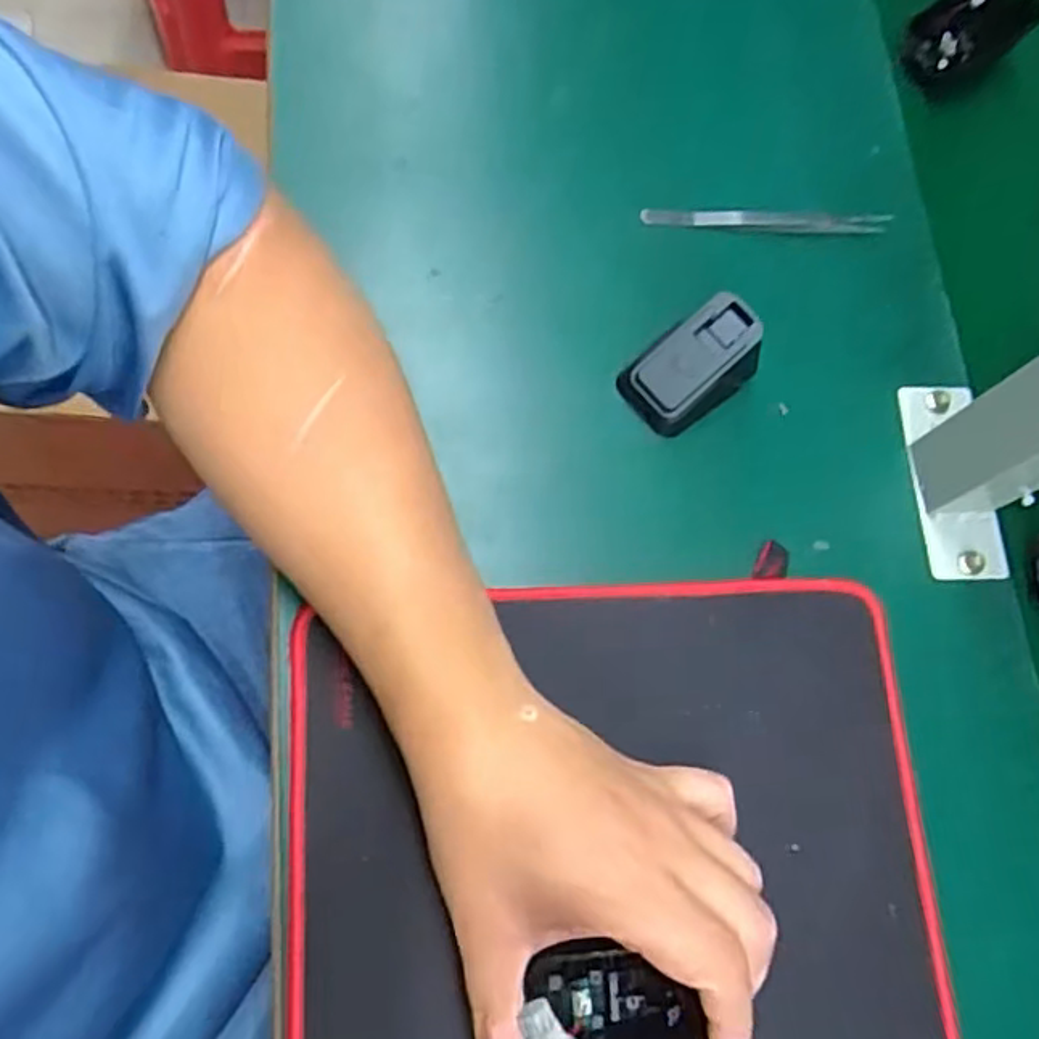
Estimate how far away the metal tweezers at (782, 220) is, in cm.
47.8
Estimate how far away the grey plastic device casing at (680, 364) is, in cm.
43.2
